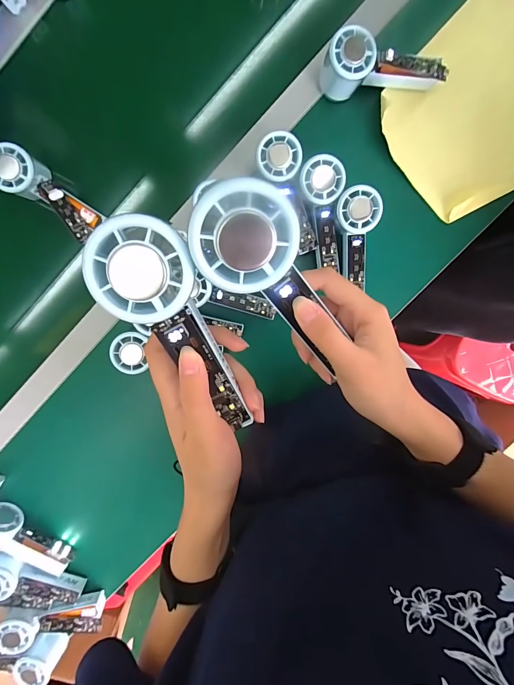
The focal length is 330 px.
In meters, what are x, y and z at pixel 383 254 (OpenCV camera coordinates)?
(0.194, -0.135, 0.512)

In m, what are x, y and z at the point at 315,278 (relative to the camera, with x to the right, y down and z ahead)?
(0.041, -0.045, 0.232)

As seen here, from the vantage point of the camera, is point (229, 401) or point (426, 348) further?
point (426, 348)

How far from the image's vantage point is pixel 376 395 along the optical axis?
0.731 feet

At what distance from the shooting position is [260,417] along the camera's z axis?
24.7cm

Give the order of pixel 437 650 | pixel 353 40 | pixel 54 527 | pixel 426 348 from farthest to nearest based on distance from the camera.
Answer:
pixel 426 348 → pixel 54 527 → pixel 353 40 → pixel 437 650

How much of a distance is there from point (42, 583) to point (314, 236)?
0.67m

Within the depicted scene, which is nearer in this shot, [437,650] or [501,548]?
[437,650]

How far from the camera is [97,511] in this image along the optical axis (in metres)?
0.59

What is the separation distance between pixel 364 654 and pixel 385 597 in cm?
3.1

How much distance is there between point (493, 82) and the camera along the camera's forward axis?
1.538 feet

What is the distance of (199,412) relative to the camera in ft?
0.68

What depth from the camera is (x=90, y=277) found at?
0.587 ft

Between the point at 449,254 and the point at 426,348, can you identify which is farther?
the point at 426,348

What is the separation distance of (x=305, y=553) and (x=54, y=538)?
506mm

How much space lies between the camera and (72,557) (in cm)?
54.5

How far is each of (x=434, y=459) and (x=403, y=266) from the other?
33.3 centimetres

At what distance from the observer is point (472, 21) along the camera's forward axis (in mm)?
444

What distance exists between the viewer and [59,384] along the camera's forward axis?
0.53 metres

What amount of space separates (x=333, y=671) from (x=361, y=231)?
1.386ft

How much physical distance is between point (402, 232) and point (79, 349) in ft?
1.73

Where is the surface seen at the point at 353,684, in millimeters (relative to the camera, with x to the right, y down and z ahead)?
(48, 171, 167)

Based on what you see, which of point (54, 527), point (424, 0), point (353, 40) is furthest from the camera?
point (54, 527)
